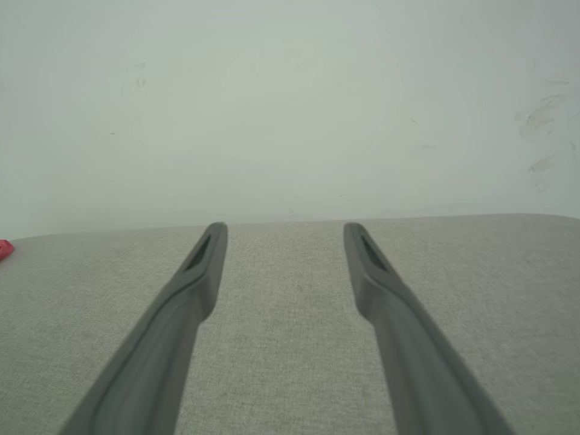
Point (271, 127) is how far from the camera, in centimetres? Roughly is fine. 59 centimetres
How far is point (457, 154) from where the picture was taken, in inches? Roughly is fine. 22 inches
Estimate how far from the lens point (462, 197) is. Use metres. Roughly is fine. 0.60 metres
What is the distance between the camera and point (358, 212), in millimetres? 644 millimetres
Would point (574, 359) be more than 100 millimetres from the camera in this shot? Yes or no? Yes
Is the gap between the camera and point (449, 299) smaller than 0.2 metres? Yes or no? No
